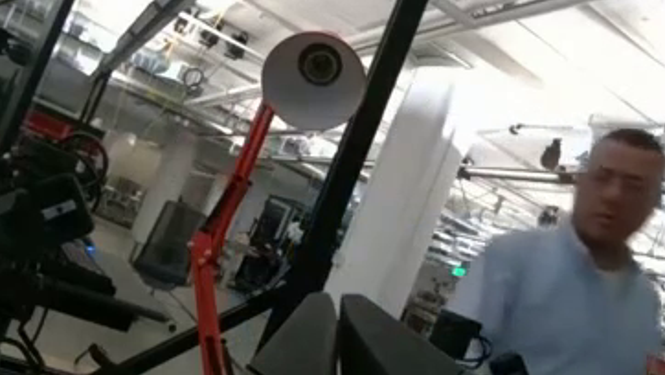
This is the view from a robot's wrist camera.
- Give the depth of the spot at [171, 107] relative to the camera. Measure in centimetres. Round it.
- 548 cm.
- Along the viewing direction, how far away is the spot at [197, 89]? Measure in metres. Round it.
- Approximately 5.55 m.
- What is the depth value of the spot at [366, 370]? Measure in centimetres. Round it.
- Maybe 8 cm.
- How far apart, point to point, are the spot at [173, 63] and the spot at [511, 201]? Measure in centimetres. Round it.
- Somewhere around 350 cm.
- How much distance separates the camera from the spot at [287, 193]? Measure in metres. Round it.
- 5.17 m or so.
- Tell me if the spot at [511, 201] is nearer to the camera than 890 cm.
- yes
